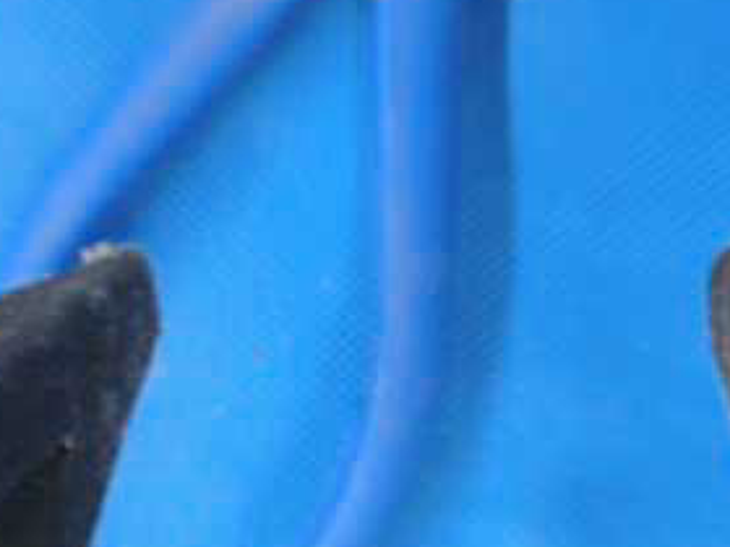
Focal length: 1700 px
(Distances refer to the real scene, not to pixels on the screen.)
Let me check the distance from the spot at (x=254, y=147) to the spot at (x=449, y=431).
about 4.5 centimetres

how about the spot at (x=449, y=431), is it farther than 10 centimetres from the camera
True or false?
true

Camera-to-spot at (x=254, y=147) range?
about 22.0 centimetres

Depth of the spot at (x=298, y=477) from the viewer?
about 22.4 centimetres

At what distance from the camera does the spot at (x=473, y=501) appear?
about 22.0 centimetres

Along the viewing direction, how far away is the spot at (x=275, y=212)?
about 22.0 centimetres

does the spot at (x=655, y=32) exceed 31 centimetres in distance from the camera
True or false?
false

